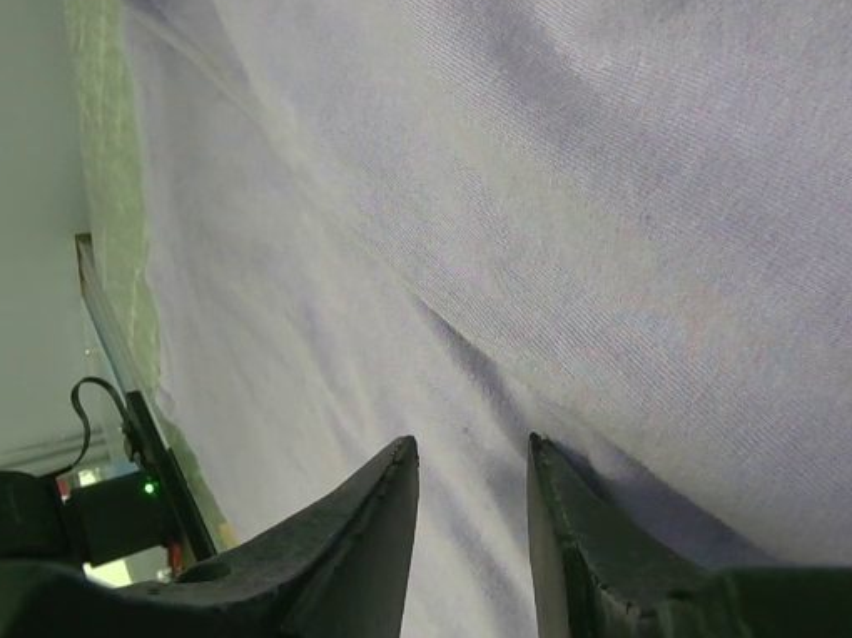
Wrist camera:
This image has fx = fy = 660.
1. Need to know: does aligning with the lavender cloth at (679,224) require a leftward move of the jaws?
no
